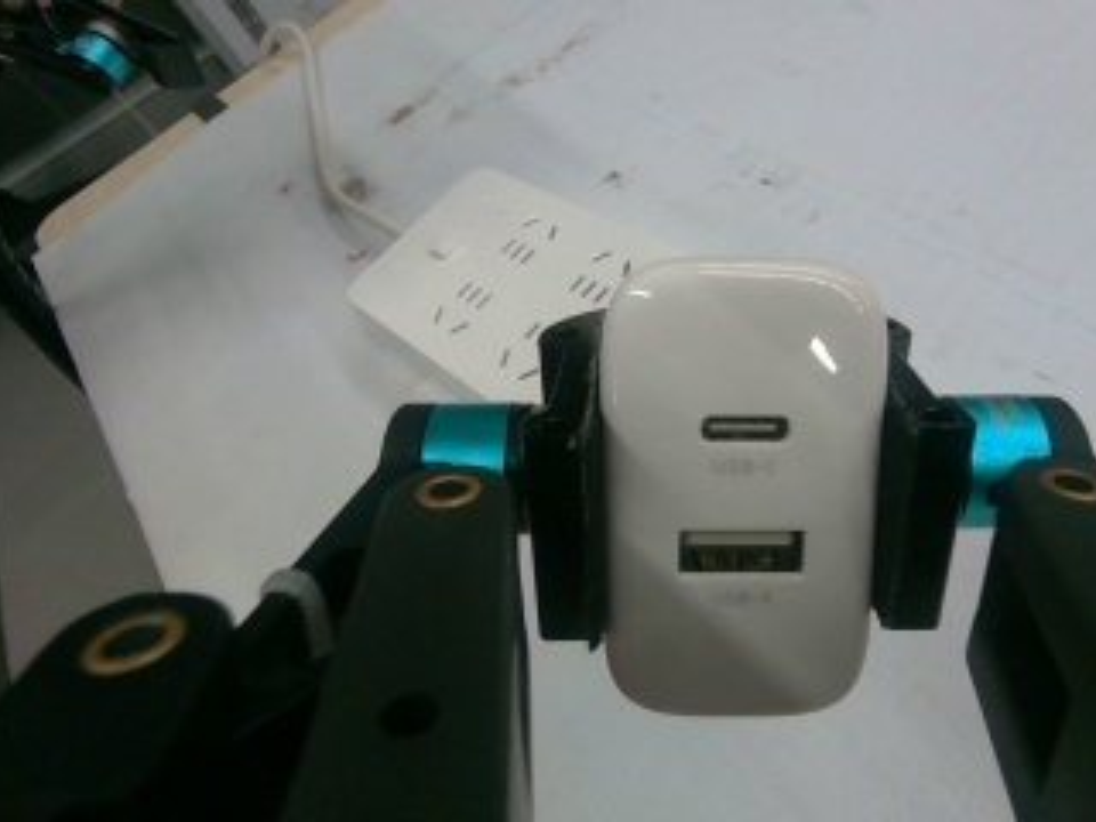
(1) Does the white USB charger measure less than 2cm from side to side? Answer yes or no.
Solution: no
(2) What's the physical length of the white USB charger? (in centimetres)
Solution: 5.9cm
(3) Which one is closer up, the white USB charger or the strip?
Solution: the white USB charger
(4) Tell me the distance between the strip located at (491, 285) and the white USB charger located at (744, 481). (in centimetres)
Solution: 22.2cm
